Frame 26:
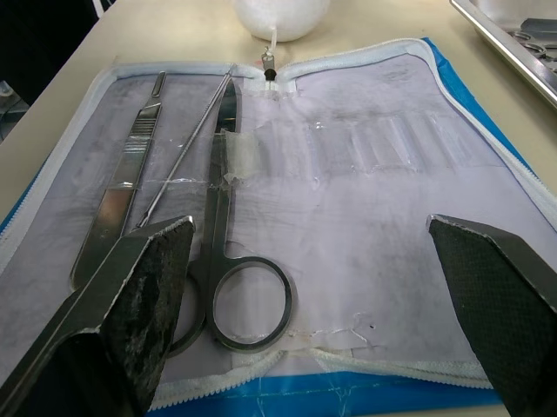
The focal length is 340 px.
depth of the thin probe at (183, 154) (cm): 13.4
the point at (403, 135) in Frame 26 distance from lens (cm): 13.5
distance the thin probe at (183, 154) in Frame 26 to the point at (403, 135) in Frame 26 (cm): 8.7
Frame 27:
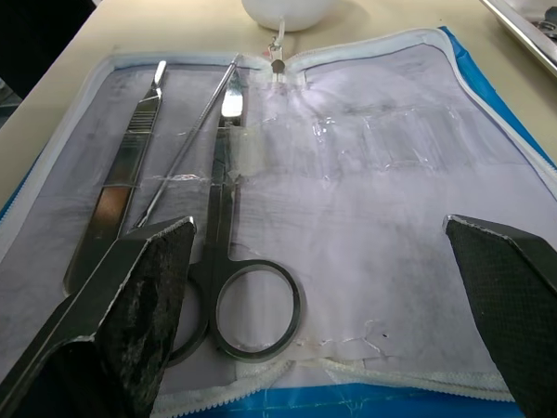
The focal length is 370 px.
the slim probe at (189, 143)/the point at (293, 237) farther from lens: slim probe at (189, 143)
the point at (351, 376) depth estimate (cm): 8.3
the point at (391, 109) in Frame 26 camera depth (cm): 15.0
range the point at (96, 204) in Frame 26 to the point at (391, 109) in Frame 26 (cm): 12.5
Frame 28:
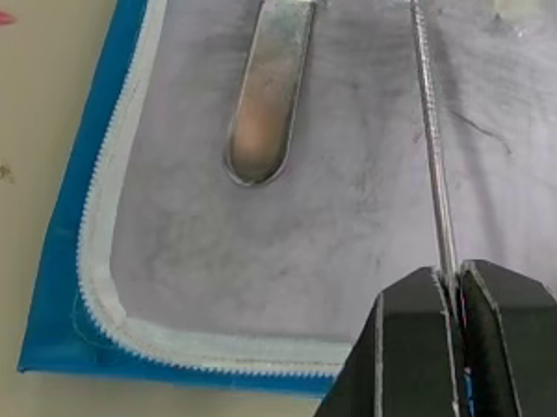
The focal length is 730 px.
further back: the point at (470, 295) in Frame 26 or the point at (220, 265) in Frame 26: point at (220, 265) in Frame 26
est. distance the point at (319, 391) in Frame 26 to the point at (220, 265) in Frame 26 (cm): 4.3
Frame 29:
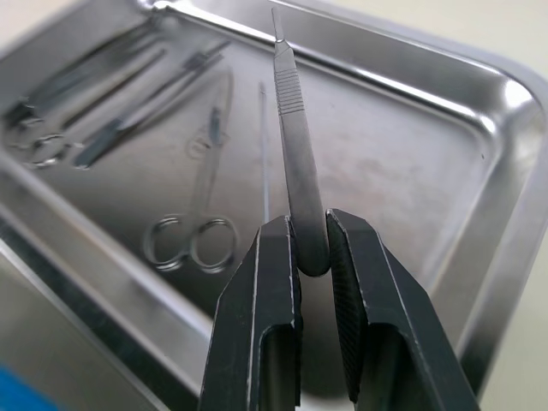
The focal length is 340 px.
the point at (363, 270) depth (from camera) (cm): 6.7
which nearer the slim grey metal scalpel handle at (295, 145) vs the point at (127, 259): slim grey metal scalpel handle at (295, 145)
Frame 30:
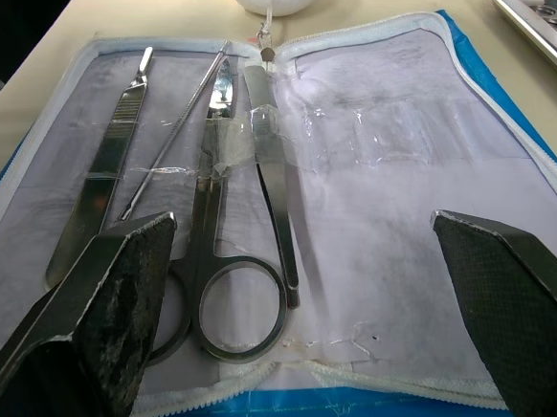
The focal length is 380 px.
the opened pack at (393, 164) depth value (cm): 12.1
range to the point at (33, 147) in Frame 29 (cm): 19.7
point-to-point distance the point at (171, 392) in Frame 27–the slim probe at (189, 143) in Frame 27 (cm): 8.5
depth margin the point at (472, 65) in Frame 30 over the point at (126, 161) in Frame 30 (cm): 3.5
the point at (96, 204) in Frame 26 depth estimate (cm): 11.7
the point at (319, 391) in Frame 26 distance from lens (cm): 8.0
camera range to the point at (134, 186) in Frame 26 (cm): 12.1
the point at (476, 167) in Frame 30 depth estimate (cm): 11.9
